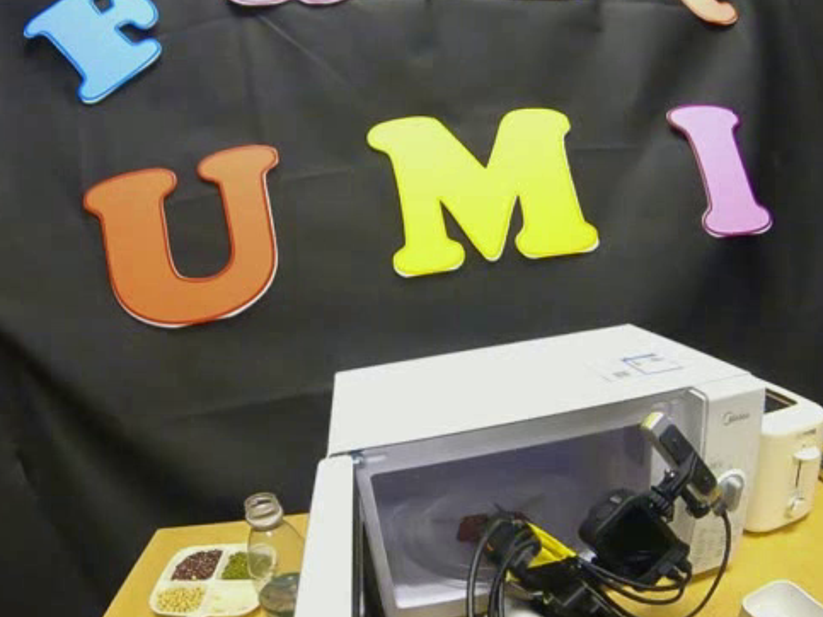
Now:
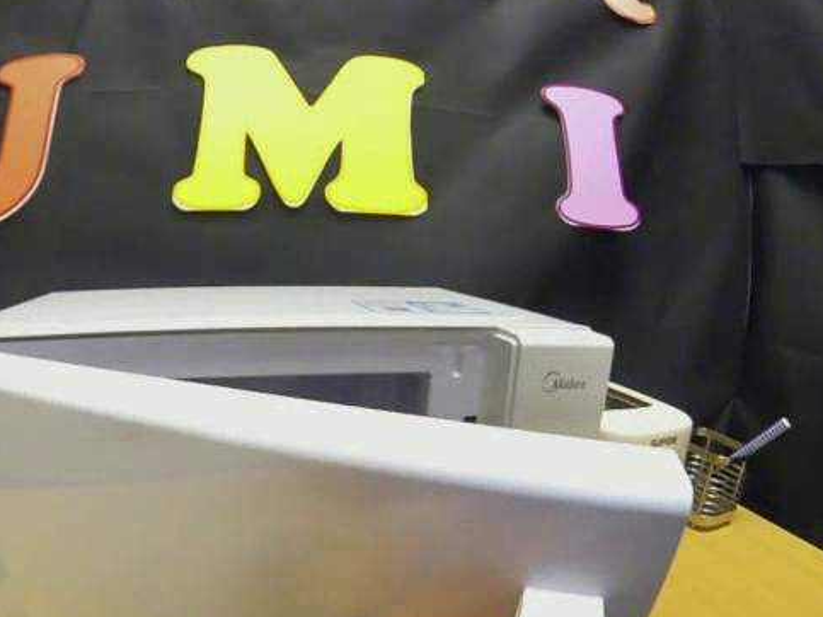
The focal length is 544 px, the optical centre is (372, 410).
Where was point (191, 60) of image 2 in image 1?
[371, 138]
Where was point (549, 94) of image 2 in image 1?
[674, 117]
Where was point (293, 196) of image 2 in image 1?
[492, 251]
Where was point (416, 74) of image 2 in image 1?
[562, 120]
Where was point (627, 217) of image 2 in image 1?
[761, 221]
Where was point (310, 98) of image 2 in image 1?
[482, 159]
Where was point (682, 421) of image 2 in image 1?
[820, 415]
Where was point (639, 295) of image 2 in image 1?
[781, 285]
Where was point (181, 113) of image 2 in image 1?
[378, 189]
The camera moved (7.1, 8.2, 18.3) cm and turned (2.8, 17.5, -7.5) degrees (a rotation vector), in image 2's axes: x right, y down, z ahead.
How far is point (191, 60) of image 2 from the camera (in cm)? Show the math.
Same point in image 1: (371, 138)
Lens distortion: too large to triangulate
Depth: about 55.3 cm
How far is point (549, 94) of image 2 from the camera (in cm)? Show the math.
Same point in image 1: (674, 117)
Lens distortion: too large to triangulate
Depth: about 69.9 cm
